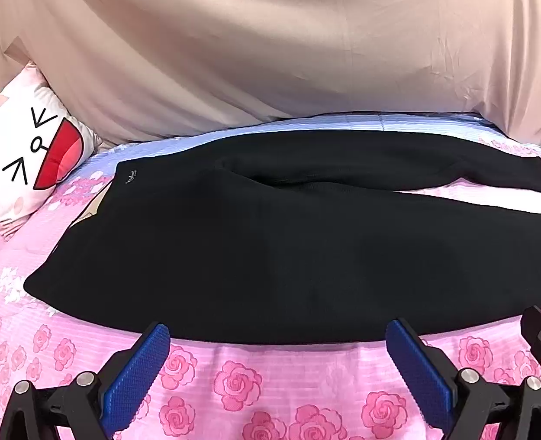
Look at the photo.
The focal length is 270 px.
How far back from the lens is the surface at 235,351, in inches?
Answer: About 7.3 in.
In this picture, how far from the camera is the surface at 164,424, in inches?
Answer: About 5.5 in.
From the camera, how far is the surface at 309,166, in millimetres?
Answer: About 328 mm.
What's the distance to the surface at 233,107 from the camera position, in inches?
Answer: About 19.8 in.
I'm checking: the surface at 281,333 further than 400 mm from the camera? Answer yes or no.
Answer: No.
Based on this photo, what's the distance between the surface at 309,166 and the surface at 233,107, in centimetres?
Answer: About 26.8 cm.
